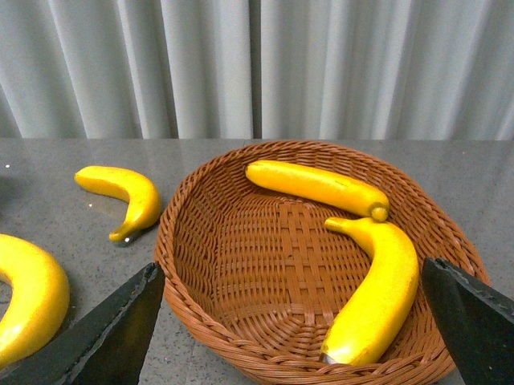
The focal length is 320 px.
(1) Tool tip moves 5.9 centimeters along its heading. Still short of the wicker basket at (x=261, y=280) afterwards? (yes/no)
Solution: Yes
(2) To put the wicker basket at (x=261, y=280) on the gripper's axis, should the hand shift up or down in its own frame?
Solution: Down
